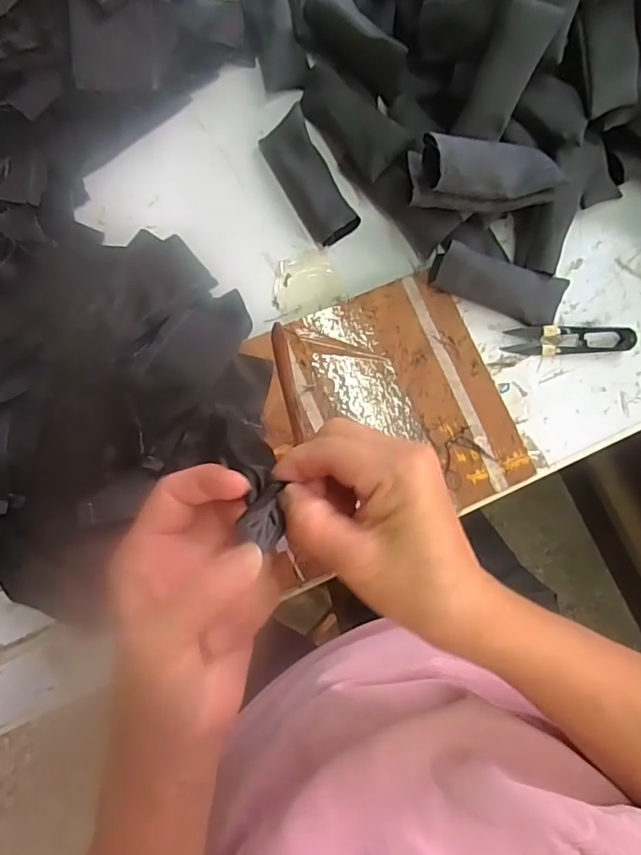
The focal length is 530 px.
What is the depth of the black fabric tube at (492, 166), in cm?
36.1
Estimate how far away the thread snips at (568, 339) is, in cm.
41.2
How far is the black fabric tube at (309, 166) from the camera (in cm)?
41.8
